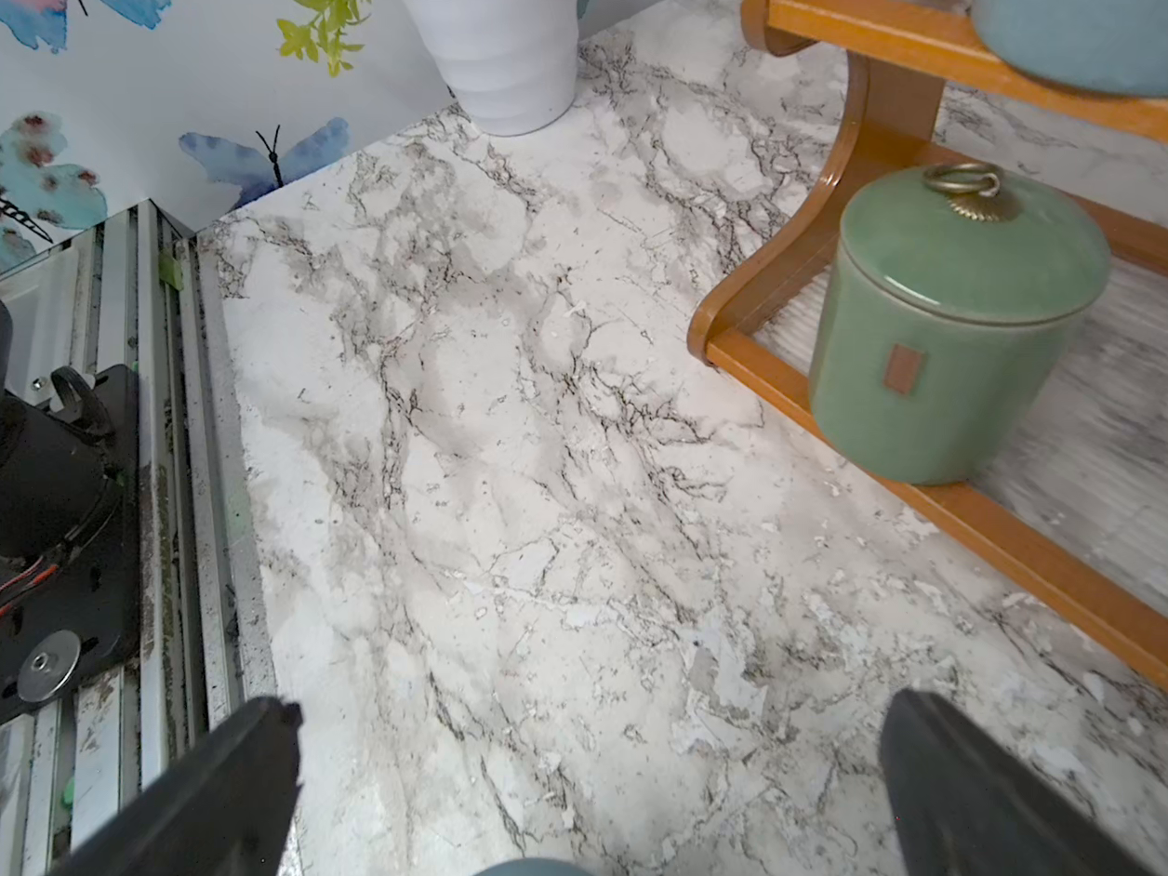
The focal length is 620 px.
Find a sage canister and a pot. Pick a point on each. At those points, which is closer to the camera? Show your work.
Sage canister: at (971, 269), depth ~ 18.8 cm
Pot: at (499, 20), depth ~ 41.0 cm
Comparison: 18.8 < 41.0
Closer: sage canister
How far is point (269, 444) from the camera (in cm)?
35.8
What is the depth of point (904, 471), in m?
0.238
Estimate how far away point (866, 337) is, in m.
0.212
